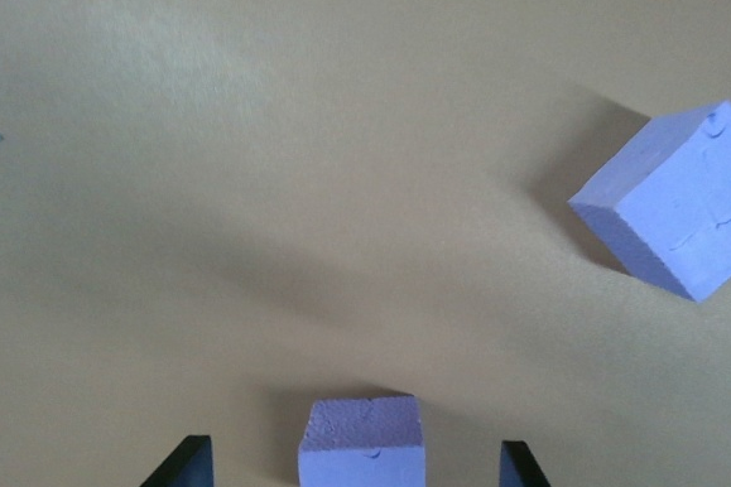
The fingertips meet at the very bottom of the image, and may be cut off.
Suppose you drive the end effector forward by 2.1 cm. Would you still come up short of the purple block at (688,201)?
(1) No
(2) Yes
(2)
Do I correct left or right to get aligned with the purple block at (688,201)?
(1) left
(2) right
(2)
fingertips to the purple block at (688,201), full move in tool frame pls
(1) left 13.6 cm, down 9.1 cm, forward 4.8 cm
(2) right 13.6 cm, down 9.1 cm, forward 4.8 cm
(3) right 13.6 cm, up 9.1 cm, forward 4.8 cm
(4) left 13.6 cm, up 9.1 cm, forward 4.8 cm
(3)
